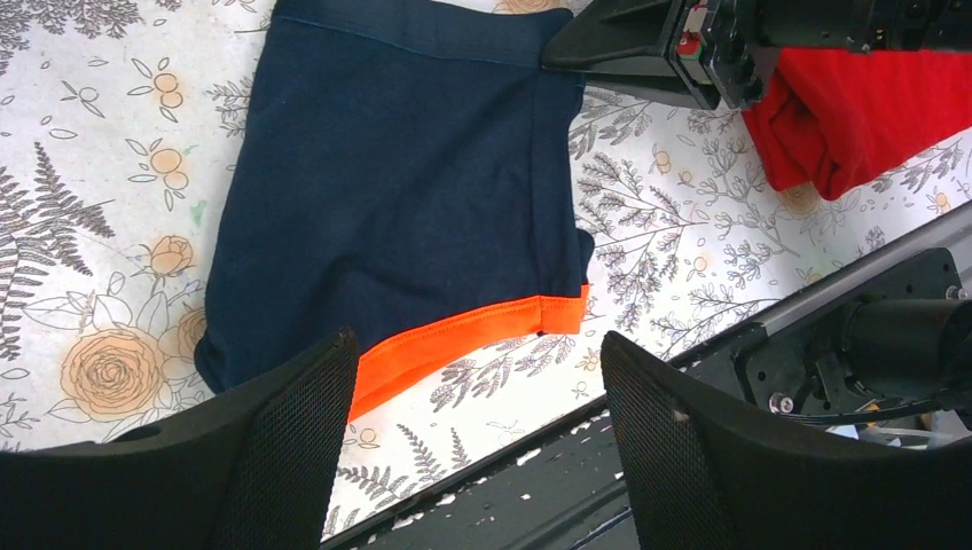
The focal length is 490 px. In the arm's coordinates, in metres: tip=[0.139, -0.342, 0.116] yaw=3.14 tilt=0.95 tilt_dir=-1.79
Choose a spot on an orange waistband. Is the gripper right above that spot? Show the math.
Orange waistband: pixel (420, 350)
Going straight down, the gripper lands at: (427, 327)
Offset right in the picture ~ -0.003 m
Offset up in the picture ~ -0.011 m
Picture right, in the arm's axes = (cos(yaw), sin(yaw)) = (cos(3.14), sin(3.14)) = (-1.000, 0.002)
Picture up, in the arm's axes = (-sin(yaw), cos(yaw)) = (-0.002, -1.000)
Move = offset right * picture right + offset up * picture up = -0.003 * (-1.000, 0.002) + (-0.011) * (-0.002, -1.000) = (0.003, 0.011) m
New position = tip + move = (0.139, -0.342) + (0.003, 0.011) = (0.142, -0.331) m
Length of the move = sqrt(0.003**2 + 0.011**2) = 0.011 m
Lined up (within 0.02 m)? 0.011 < 0.02, so yes
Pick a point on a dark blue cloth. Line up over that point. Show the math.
Dark blue cloth: pixel (396, 226)
Going straight down, the gripper lands at: (427, 327)
Offset right in the picture ~ -0.016 m
Offset up in the picture ~ 0.048 m
Picture right, in the arm's axes = (cos(yaw), sin(yaw)) = (cos(3.14), sin(3.14)) = (-1.000, 0.002)
Picture up, in the arm's axes = (-sin(yaw), cos(yaw)) = (-0.002, -1.000)
Move = offset right * picture right + offset up * picture up = -0.016 * (-1.000, 0.002) + 0.048 * (-0.002, -1.000) = (0.016, -0.048) m
New position = tip + move = (0.139, -0.342) + (0.016, -0.048) = (0.155, -0.390) m
Length of the move = sqrt(0.016**2 + (-0.048)**2) = 0.051 m
Lined up to begin with (within 0.02 m)? 0.051 >= 0.02, so no
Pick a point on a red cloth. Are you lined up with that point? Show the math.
Red cloth: pixel (855, 111)
Going straight down, the gripper lands at: (427, 327)
Offset right in the picture ~ 0.252 m
Offset up in the picture ~ 0.127 m
Picture right, in the arm's axes = (cos(yaw), sin(yaw)) = (cos(3.14), sin(3.14)) = (-1.000, 0.002)
Picture up, in the arm's axes = (-sin(yaw), cos(yaw)) = (-0.002, -1.000)
Move = offset right * picture right + offset up * picture up = 0.252 * (-1.000, 0.002) + 0.127 * (-0.002, -1.000) = (-0.252, -0.126) m
New position = tip + move = (0.139, -0.342) + (-0.252, -0.126) = (-0.113, -0.468) m
Length of the move = sqrt((-0.252)**2 + (-0.126)**2) = 0.282 m
Lined up (within 0.02 m)? 0.282 >= 0.02, so no
